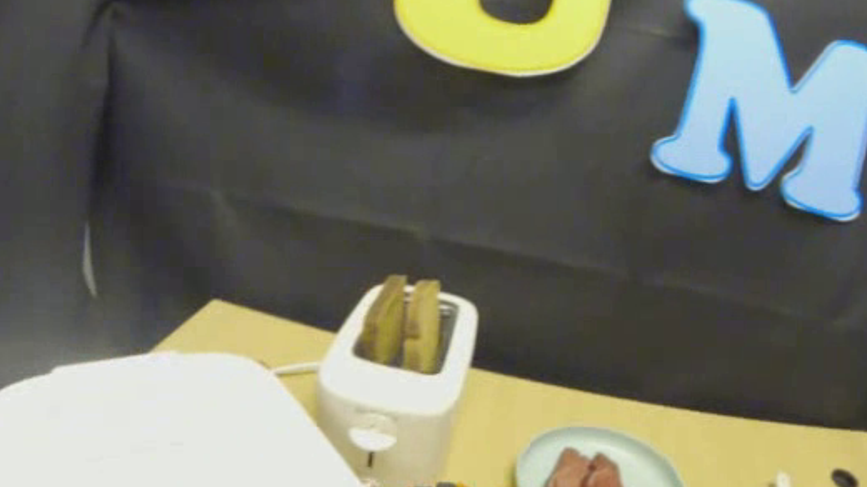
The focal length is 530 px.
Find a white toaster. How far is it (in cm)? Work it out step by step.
Location: (390, 406)
Endpoints: (317, 371), (456, 407)
Apparent size = sqrt((456 - 317)^2 + (407 - 371)^2) = 144 px
Actual size: about 13.5 cm
Depth = focal length * actual size / apparent size = 530 * 13.5 / 144 = 49.7 cm
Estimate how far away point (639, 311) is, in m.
0.790
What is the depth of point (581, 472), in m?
0.573
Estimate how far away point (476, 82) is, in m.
0.717
